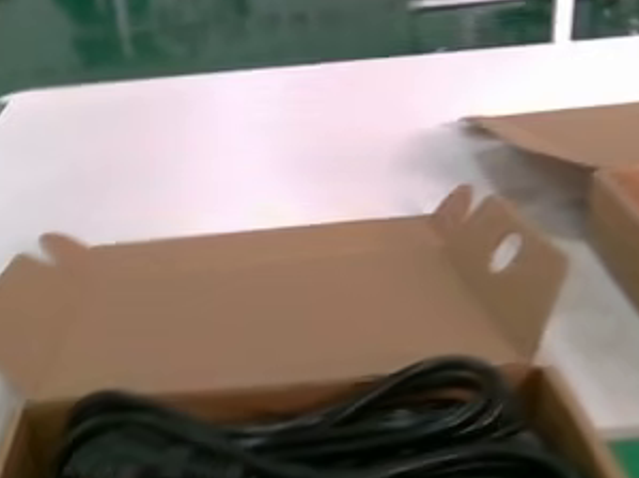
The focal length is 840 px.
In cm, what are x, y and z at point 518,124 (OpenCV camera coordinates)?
(14.6, -8.5, 63.3)

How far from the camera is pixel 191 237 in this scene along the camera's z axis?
544mm

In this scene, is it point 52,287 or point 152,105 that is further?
point 152,105

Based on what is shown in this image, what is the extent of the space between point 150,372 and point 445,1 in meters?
3.19

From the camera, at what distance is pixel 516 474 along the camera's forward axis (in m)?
0.33

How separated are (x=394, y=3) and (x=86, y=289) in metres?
3.12

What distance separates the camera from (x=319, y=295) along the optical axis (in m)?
0.47

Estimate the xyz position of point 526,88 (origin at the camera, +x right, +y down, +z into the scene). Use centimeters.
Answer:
(18.1, -13.3, 75.4)

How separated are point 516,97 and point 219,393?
0.47m

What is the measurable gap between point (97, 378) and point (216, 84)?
482 mm

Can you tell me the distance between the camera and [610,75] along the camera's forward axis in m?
0.76

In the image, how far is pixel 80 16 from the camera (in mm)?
3604

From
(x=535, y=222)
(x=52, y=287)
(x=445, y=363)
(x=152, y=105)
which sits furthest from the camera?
(x=152, y=105)

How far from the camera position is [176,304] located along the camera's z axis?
46.4 cm

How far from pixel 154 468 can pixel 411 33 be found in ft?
9.56

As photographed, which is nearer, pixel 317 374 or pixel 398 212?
pixel 317 374

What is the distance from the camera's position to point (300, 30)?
3.19 meters

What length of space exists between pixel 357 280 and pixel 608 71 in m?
0.41

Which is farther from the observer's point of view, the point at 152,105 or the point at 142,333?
the point at 152,105

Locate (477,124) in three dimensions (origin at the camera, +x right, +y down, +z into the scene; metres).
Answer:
(0.127, -0.093, 0.690)

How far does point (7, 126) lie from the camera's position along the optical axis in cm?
76.6

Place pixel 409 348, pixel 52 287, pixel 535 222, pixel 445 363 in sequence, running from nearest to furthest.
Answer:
pixel 445 363, pixel 409 348, pixel 52 287, pixel 535 222

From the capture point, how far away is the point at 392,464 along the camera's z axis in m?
0.33
